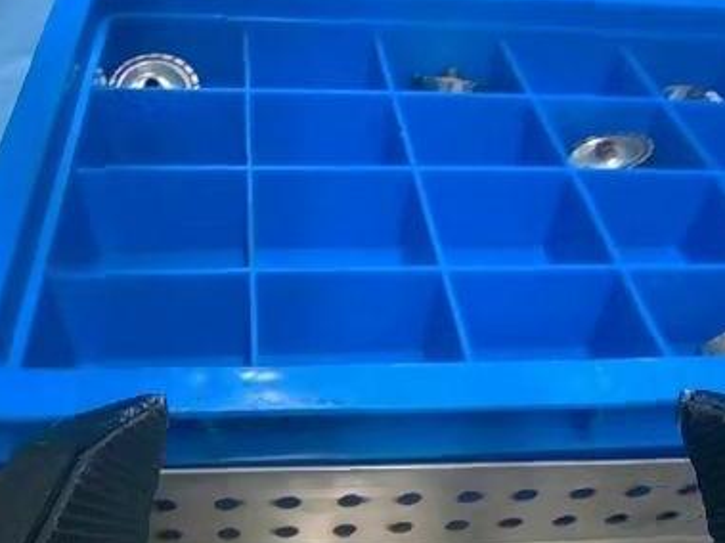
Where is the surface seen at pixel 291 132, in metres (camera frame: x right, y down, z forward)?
(-0.025, -0.049, 0.276)

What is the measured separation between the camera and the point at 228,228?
25.0 centimetres

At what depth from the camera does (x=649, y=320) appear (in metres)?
0.210

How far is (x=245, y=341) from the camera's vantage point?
0.713 feet

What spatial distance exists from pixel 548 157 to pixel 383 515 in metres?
0.152

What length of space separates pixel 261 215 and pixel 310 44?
9.4cm

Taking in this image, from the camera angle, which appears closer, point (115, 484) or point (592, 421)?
point (115, 484)

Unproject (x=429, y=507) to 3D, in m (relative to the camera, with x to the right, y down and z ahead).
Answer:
(0.016, 0.057, 0.178)

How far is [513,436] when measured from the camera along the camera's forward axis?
17.0cm

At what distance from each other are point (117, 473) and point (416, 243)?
169 millimetres

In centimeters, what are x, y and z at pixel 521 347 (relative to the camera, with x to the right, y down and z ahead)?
(4.9, 2.4, 23.7)

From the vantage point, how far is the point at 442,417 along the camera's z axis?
0.538ft

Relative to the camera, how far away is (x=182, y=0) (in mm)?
294

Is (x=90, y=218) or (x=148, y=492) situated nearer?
(x=148, y=492)

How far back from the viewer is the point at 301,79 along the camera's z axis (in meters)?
0.314

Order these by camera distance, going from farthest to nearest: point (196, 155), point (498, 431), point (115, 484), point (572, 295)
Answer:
point (196, 155)
point (572, 295)
point (498, 431)
point (115, 484)

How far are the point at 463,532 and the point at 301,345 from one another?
7.2cm

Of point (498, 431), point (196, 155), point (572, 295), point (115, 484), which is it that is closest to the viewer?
point (115, 484)

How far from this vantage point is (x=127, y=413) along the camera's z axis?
90 mm

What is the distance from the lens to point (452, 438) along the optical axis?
16.7 cm

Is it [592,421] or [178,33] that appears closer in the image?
[592,421]

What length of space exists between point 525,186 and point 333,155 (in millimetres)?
72

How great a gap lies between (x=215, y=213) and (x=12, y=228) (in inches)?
2.91
